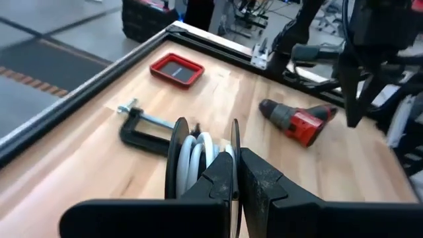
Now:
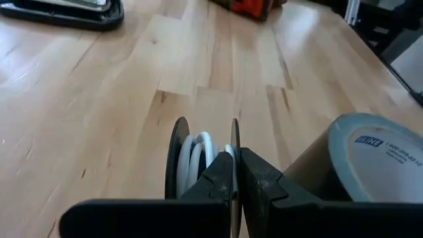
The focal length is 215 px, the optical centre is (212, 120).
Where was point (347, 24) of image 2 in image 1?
[387, 144]
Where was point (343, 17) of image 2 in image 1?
[384, 135]
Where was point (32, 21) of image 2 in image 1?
[143, 150]
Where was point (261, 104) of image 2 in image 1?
out of view
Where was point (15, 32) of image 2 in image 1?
[133, 163]
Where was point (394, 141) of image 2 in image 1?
out of view
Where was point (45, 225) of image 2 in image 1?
out of view
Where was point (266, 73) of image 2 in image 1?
hidden
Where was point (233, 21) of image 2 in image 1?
[284, 146]
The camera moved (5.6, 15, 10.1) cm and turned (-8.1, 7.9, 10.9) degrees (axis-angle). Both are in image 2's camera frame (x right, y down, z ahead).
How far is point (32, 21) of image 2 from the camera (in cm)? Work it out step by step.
Same point in image 1: (143, 150)
Lens distortion: small
Corrected for the turn = (143, 150) rotated by (8.1, -7.9, -10.9) degrees = (114, 136)
Shift in y = 136 - 21 = 115 px
Pixels from centre = 136 - 120 = 16 px
Depth = (focal length * move down - pixels from centre * move ahead) / shift = (215 * 15 - 16 * 10.1) / 115 = (3225 - 161.6) / 115 = 3063.4 / 115 = 26.6 cm
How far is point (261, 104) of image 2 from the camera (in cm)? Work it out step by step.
Same point in image 1: out of view, so can't triangulate
Depth by eye: about 25.6 cm
